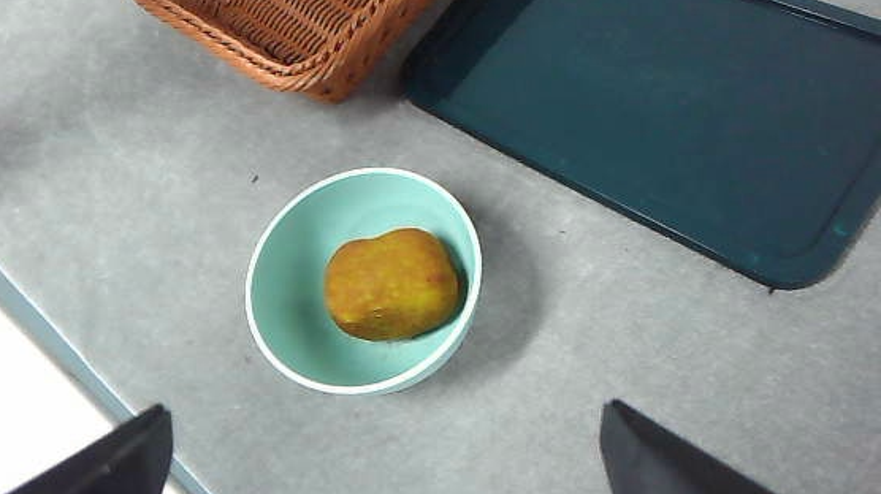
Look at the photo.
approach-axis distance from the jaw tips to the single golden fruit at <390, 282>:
21.7 cm
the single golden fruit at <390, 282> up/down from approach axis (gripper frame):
down 6.7 cm
